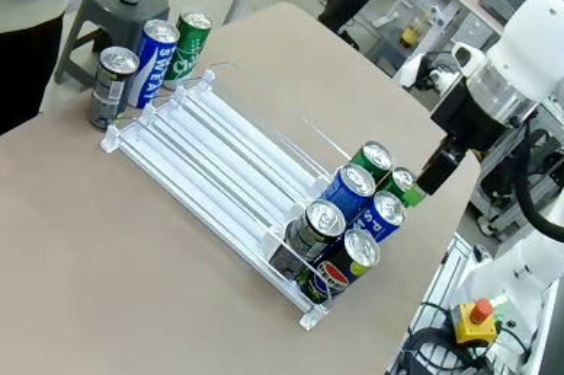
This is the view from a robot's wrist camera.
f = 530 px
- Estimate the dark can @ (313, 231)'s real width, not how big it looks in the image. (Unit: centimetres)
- 5.3 centimetres
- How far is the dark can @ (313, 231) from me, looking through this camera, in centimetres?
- 60.6 centimetres
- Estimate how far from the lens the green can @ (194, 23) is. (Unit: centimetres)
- 72.6 centimetres
